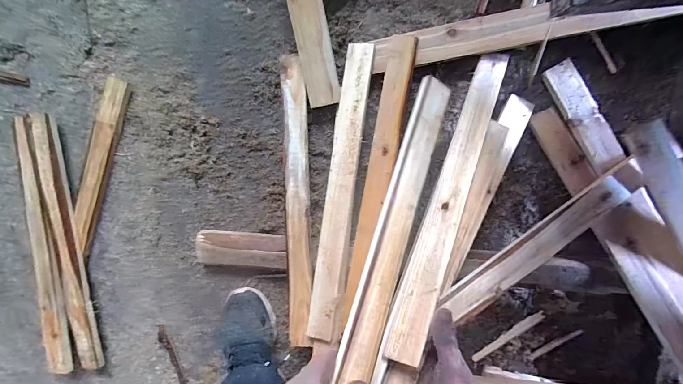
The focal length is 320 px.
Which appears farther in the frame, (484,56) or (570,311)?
(570,311)

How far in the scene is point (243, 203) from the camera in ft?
1.941

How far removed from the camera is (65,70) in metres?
0.561

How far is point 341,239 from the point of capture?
1.681 feet

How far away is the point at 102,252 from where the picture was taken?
0.624 meters

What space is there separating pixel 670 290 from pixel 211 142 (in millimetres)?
760

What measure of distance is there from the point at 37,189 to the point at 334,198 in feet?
1.790

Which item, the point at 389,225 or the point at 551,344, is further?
the point at 551,344

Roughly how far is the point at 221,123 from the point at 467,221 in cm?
43.7

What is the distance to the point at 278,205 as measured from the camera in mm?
583

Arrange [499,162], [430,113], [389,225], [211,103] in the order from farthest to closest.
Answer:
[211,103] > [499,162] > [430,113] > [389,225]

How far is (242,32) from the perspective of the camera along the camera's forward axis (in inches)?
20.99

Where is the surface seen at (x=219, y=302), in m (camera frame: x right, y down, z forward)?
(-0.237, 0.216, 0.621)

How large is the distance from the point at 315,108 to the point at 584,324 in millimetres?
621

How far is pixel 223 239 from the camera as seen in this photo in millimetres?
580

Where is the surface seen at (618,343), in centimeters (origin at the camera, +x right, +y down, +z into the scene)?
(50.0, 27.4, 57.8)

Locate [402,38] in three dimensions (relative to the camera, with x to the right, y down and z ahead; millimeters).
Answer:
(93, -237, 491)

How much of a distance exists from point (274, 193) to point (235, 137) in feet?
0.393

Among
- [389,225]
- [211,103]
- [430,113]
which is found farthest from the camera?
[211,103]

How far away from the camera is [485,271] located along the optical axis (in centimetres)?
42.5

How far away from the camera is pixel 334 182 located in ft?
1.692

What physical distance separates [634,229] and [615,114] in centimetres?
19.0

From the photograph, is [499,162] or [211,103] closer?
[499,162]
